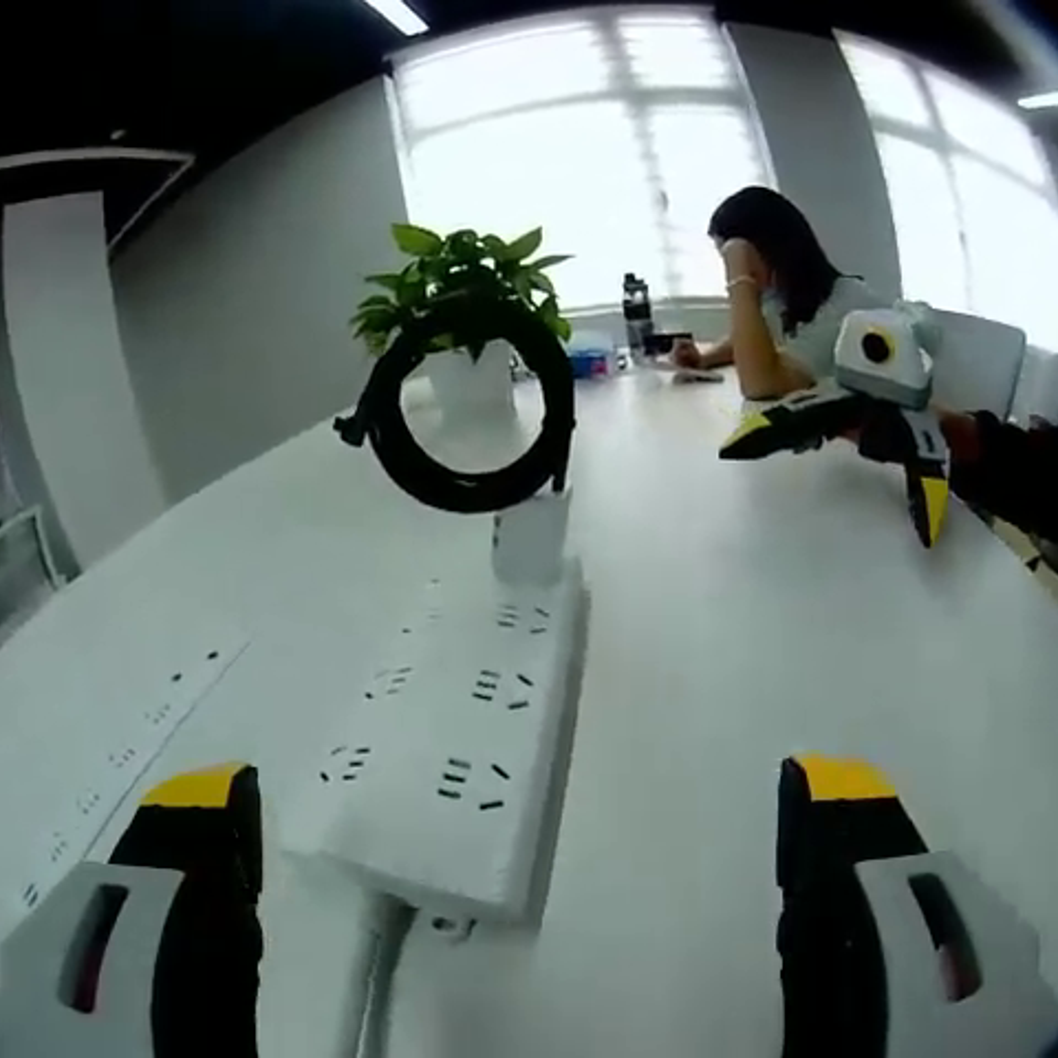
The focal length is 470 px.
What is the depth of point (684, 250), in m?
1.647
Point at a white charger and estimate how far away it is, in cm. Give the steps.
Position in the image: (532, 536)
Endpoints: (492, 534), (562, 542)
Span in pixels = √((562 - 492)² + (542 - 534)²) = 70 px
True span ≈ 3.5 cm
Distance from the camera = focal length × true span / span in pixels = 470 × 3.5 / 70 = 23.5 cm
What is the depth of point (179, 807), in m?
0.068
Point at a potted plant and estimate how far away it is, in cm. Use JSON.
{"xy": [457, 287], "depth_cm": 64.1}
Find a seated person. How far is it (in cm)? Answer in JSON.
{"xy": [765, 276], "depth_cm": 58.8}
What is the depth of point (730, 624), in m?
0.226
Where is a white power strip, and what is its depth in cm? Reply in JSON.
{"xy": [457, 739], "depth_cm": 15.3}
